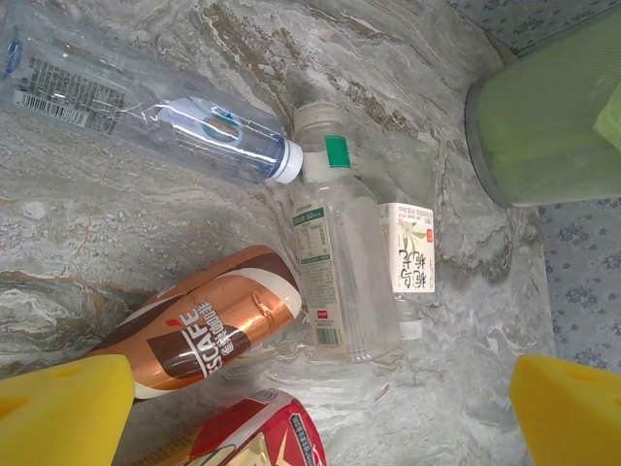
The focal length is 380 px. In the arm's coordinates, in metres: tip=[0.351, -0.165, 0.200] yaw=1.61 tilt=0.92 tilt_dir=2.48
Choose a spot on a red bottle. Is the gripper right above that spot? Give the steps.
Red bottle: pixel (263, 431)
Where the gripper would land: (149, 343)
Gap right in the picture ≈ 0.067 m
Gap up in the picture ≈ -0.052 m
Picture right, in the arm's axes = (cos(yaw), sin(yaw)) = (cos(1.61), sin(1.61)) = (-0.039, 0.999)
Picture up, in the arm's axes = (-sin(yaw), cos(yaw)) = (-0.999, -0.039)
Move = gap right · picture right + gap up · picture up = 0.067 · (-0.039, 0.999) + (-0.052) · (-0.999, -0.039) = (0.049, 0.069) m
Target = tip + move = (0.351, -0.165) + (0.049, 0.069) = (0.400, -0.096) m
Length of the move = √(0.049² + 0.069²) = 0.085 m
Lined up (within 0.02 m)? 0.085 ≥ 0.02, so no
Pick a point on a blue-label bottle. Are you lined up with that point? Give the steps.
Blue-label bottle: pixel (147, 108)
Where the gripper would land: (149, 343)
Gap right in the picture ≈ -0.016 m
Gap up in the picture ≈ 0.124 m
Picture right, in the arm's axes = (cos(yaw), sin(yaw)) = (cos(1.61), sin(1.61)) = (-0.039, 0.999)
Picture up, in the arm's axes = (-sin(yaw), cos(yaw)) = (-0.999, -0.039)
Move = gap right · picture right + gap up · picture up = -0.016 · (-0.039, 0.999) + 0.124 · (-0.999, -0.039) = (-0.123, -0.021) m
Target = tip + move = (0.351, -0.165) + (-0.123, -0.021) = (0.228, -0.186) m
Length of the move = √((-0.123)² + (-0.021)²) = 0.125 m
Lined up (within 0.02 m)? 0.125 ≥ 0.02, so no
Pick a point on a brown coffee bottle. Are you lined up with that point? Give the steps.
Brown coffee bottle: pixel (209, 331)
Where the gripper would land: (149, 343)
Gap right in the picture ≈ 0.028 m
Gap up in the picture ≈ 0.006 m
Picture right, in the arm's axes = (cos(yaw), sin(yaw)) = (cos(1.61), sin(1.61)) = (-0.039, 0.999)
Picture up, in the arm's axes = (-sin(yaw), cos(yaw)) = (-0.999, -0.039)
Move = gap right · picture right + gap up · picture up = 0.028 · (-0.039, 0.999) + 0.006 · (-0.999, -0.039) = (-0.007, 0.028) m
Target = tip + move = (0.351, -0.165) + (-0.007, 0.028) = (0.344, -0.137) m
Length of the move = √((-0.007)² + 0.028²) = 0.029 m
Lined up (within 0.02 m)? 0.029 ≥ 0.02, so no
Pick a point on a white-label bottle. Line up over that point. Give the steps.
White-label bottle: pixel (408, 252)
Where the gripper would land: (149, 343)
Gap right in the picture ≈ 0.218 m
Gap up in the picture ≈ 0.071 m
Picture right, in the arm's axes = (cos(yaw), sin(yaw)) = (cos(1.61), sin(1.61)) = (-0.039, 0.999)
Picture up, in the arm's axes = (-sin(yaw), cos(yaw)) = (-0.999, -0.039)
Move = gap right · picture right + gap up · picture up = 0.218 · (-0.039, 0.999) + 0.071 · (-0.999, -0.039) = (-0.079, 0.215) m
Target = tip + move = (0.351, -0.165) + (-0.079, 0.215) = (0.272, 0.050) m
Length of the move = √((-0.079)² + 0.215²) = 0.229 m
Already lined up (within 0.02 m)? 0.229 ≥ 0.02, so no
